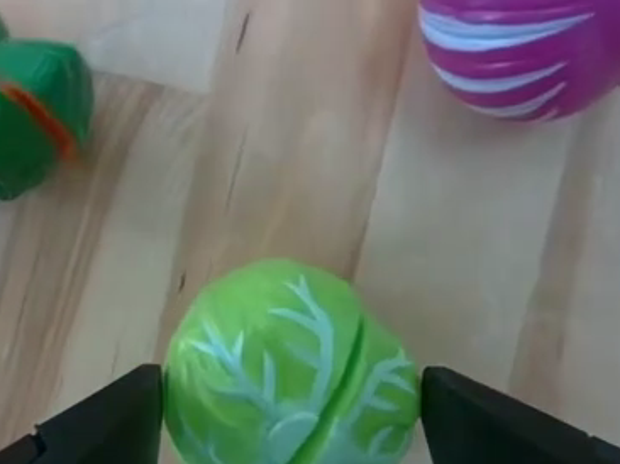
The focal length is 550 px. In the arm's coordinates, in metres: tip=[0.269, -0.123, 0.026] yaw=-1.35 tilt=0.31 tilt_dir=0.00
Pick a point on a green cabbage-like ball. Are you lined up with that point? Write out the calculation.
Green cabbage-like ball: at (290, 375)
Spot straight below the gripper: (294, 389)
Offset right in the picture ~ -0.001 m
Offset up in the picture ~ 0.004 m
Picture right, in the arm's axes = (cos(yaw), sin(yaw)) = (cos(-1.35), sin(-1.35)) = (0.219, -0.976)
Picture up, in the arm's axes = (-sin(yaw), cos(yaw)) = (0.976, 0.219)
Move = offset right * picture right + offset up * picture up = -0.001 * (0.219, -0.976) + 0.004 * (0.976, 0.219) = (0.004, 0.002) m
New position = tip + move = (0.269, -0.123) + (0.004, 0.002) = (0.273, -0.121) m
Distance to move = sqrt(0.004**2 + 0.002**2) = 0.004 m
Lined up (within 0.02 m)? 0.004 < 0.02, so yes
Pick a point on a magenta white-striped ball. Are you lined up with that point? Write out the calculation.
Magenta white-striped ball: at (537, 44)
Spot straight below the gripper: (294, 389)
Offset right in the picture ~ 0.053 m
Offset up in the picture ~ 0.071 m
Picture right, in the arm's axes = (cos(yaw), sin(yaw)) = (cos(-1.35), sin(-1.35)) = (0.219, -0.976)
Picture up, in the arm's axes = (-sin(yaw), cos(yaw)) = (0.976, 0.219)
Move = offset right * picture right + offset up * picture up = 0.053 * (0.219, -0.976) + 0.071 * (0.976, 0.219) = (0.081, -0.036) m
New position = tip + move = (0.269, -0.123) + (0.081, -0.036) = (0.350, -0.159) m
Distance to move = sqrt(0.081**2 + (-0.036)**2) = 0.089 m
Lined up (within 0.02 m)? 0.089 >= 0.02, so no
